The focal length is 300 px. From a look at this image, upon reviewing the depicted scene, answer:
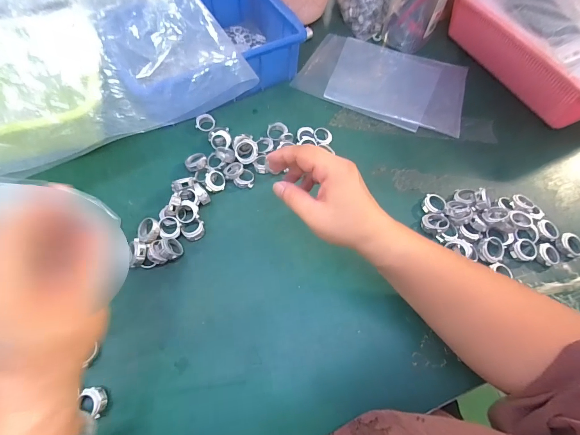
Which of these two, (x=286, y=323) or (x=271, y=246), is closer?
(x=286, y=323)

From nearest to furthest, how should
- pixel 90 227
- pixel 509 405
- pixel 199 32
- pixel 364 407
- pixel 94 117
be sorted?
pixel 90 227
pixel 509 405
pixel 364 407
pixel 94 117
pixel 199 32

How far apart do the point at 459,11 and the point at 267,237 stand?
450 mm

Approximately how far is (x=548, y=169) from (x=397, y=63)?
267 millimetres

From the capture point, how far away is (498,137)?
42.5cm

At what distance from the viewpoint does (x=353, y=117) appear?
43.8 cm

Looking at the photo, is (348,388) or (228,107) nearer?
(348,388)

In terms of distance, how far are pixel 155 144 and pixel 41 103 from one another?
12.1 centimetres

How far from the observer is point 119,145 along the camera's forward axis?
1.309 ft

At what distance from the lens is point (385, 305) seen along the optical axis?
12.50 inches

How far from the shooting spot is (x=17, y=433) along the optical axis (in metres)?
0.171

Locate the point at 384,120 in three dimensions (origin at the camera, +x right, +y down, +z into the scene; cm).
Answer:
(13.4, -13.8, 43.3)

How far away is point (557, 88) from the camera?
37.8cm

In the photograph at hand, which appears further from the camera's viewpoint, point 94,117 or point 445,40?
point 445,40

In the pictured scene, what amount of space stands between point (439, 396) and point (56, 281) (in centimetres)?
32.5

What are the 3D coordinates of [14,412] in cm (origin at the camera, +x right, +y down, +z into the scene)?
(-15.6, 11.0, 17.1)

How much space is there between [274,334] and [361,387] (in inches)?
3.80

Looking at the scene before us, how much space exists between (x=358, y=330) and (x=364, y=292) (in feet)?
0.127

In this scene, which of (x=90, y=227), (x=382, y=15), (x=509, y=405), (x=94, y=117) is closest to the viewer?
(x=90, y=227)

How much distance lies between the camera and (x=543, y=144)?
422 millimetres

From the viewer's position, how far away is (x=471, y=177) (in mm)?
397

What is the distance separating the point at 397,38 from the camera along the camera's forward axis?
0.509m

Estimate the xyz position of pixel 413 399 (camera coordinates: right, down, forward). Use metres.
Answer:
(0.115, 0.171, 0.285)
